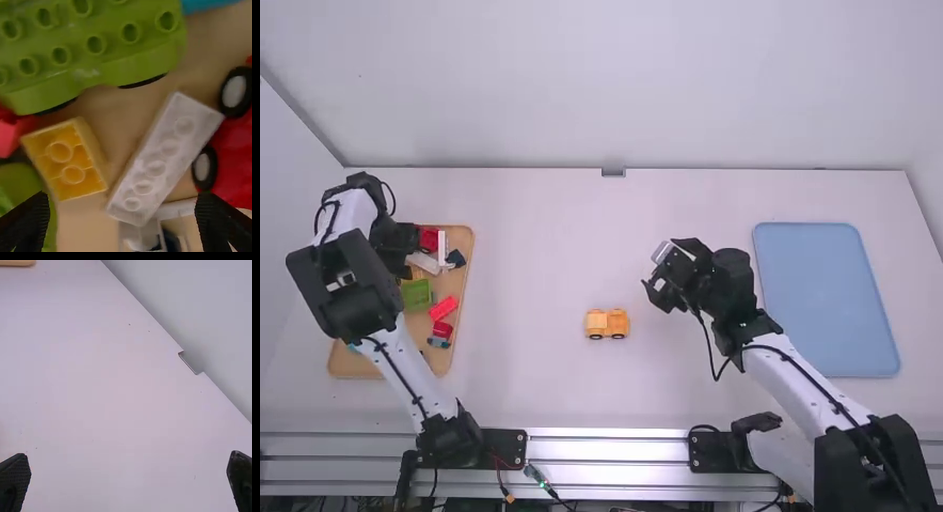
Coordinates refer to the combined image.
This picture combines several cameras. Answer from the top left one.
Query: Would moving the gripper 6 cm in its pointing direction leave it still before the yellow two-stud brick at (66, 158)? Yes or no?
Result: No.
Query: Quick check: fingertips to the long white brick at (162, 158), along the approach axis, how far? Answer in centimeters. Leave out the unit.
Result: 3.5
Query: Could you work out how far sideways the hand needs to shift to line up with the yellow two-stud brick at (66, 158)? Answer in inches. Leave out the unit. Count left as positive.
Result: 1.3
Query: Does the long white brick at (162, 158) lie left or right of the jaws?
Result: right
